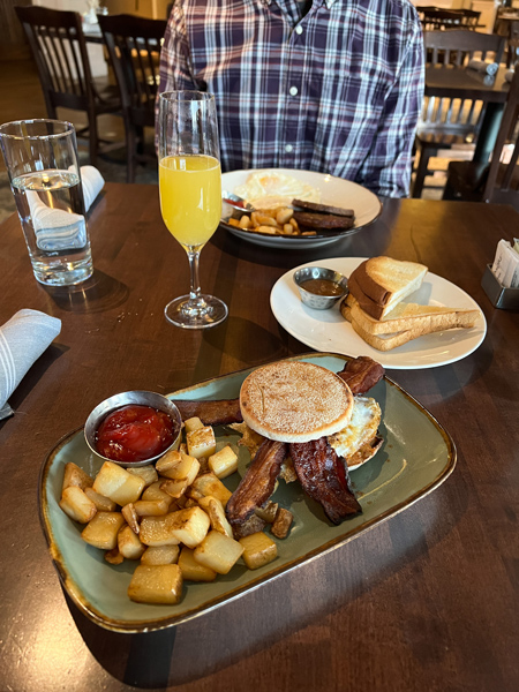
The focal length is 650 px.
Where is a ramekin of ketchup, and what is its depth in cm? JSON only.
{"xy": [133, 428], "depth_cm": 43.1}
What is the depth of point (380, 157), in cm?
97.0
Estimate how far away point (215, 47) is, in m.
0.905
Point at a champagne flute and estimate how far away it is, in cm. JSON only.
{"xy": [190, 193], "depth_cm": 54.1}
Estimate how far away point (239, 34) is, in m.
0.895
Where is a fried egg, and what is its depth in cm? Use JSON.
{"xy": [276, 190], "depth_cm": 77.1}
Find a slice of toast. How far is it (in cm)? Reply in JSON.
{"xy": [410, 317], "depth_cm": 54.3}
